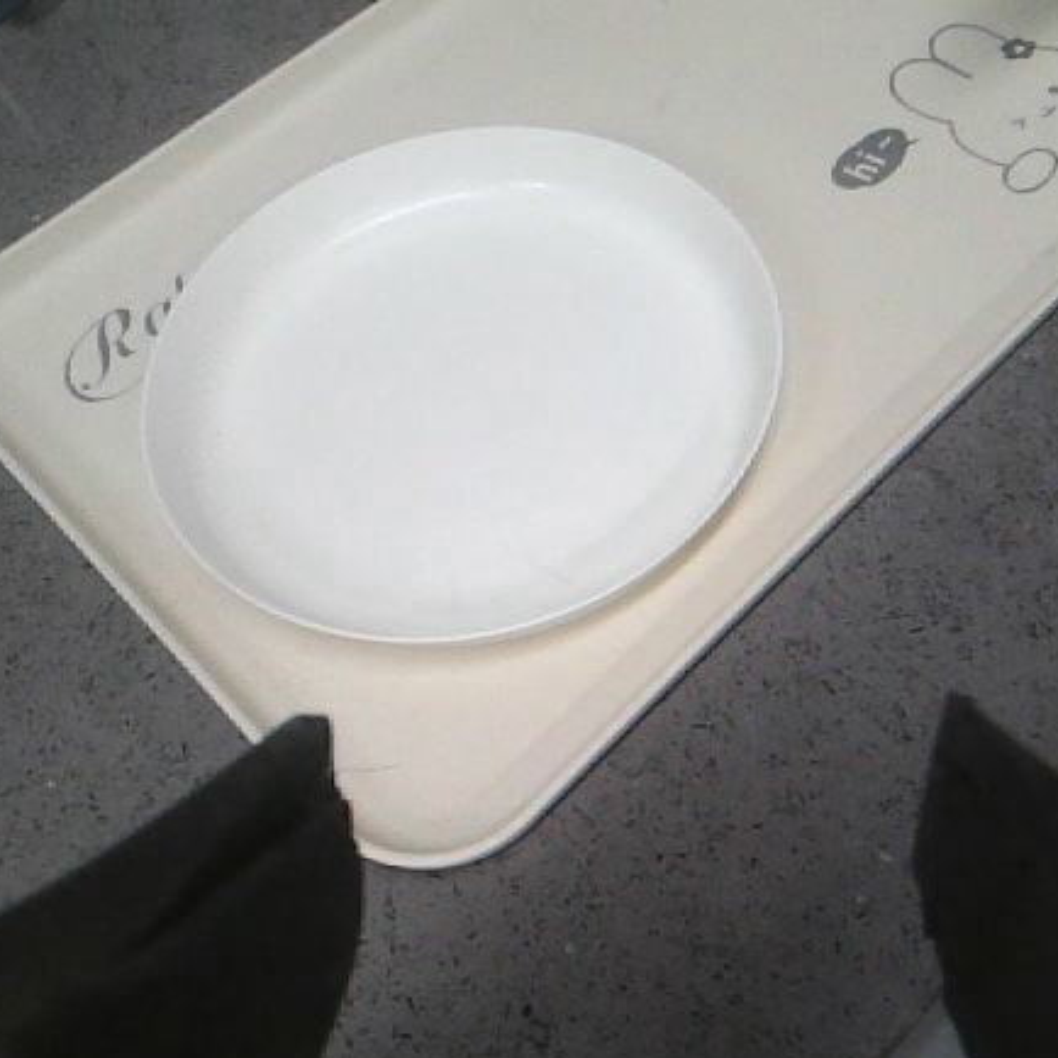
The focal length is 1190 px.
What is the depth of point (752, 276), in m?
0.36
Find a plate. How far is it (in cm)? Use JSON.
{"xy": [464, 383], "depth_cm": 36.4}
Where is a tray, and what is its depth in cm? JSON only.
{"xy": [930, 164], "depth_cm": 39.2}
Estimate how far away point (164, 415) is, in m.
0.35
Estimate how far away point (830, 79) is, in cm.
41.8
